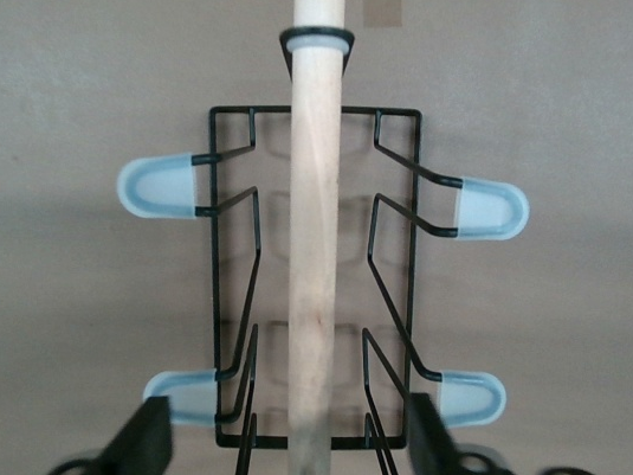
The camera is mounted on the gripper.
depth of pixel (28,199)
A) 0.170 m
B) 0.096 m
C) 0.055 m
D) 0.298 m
D) 0.298 m
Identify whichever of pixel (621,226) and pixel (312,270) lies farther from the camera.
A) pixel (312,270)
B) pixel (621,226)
B) pixel (621,226)
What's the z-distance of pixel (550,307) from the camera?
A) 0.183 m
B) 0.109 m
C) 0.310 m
C) 0.310 m
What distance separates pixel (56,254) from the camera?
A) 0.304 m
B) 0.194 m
A) 0.304 m
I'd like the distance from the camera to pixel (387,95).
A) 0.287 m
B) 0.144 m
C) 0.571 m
A) 0.287 m
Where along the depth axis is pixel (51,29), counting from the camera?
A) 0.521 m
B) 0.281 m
B) 0.281 m
